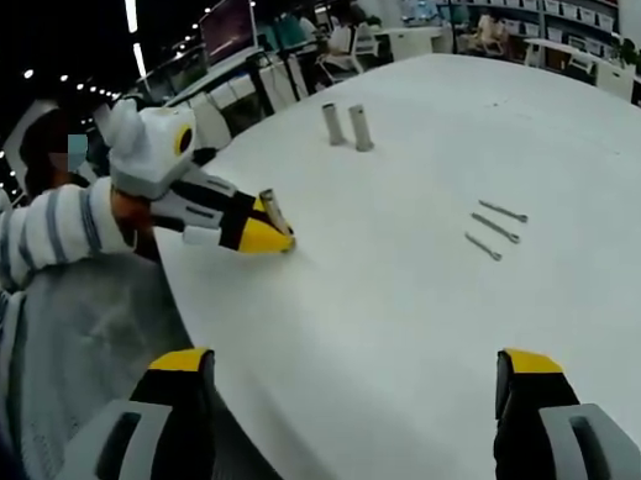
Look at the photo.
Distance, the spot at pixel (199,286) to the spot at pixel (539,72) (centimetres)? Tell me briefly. Close to 107.9 centimeters.
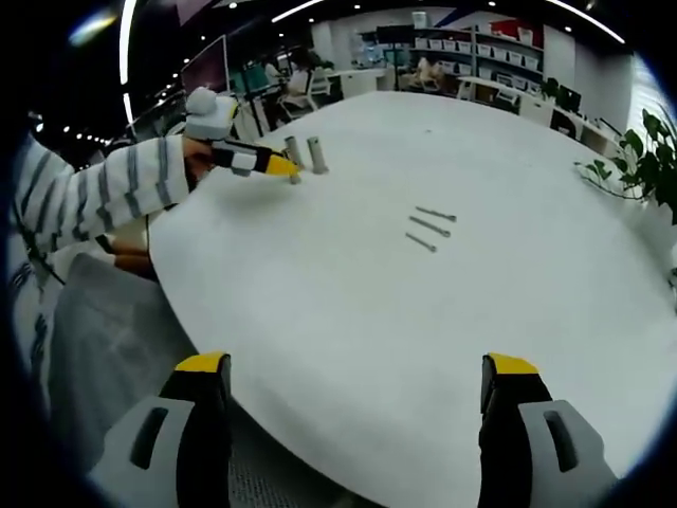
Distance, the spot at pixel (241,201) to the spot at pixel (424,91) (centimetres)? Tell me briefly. Close to 431.8 centimeters.
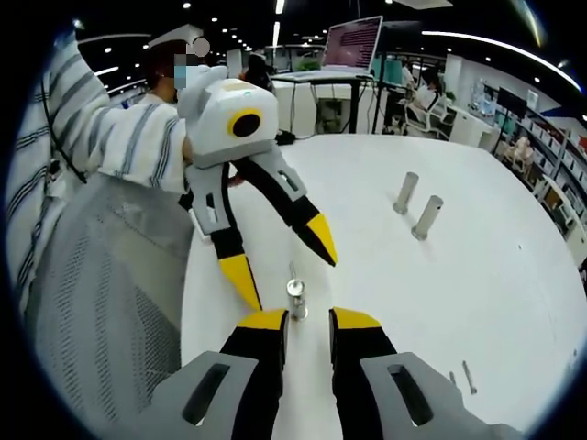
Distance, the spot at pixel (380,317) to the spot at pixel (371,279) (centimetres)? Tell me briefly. Close to 4.6 centimeters.
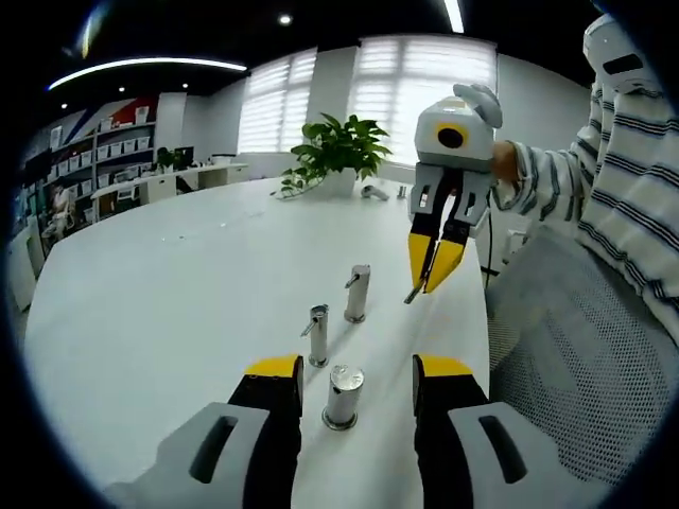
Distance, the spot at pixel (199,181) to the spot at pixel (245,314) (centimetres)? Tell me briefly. Close to 401.8 centimeters.
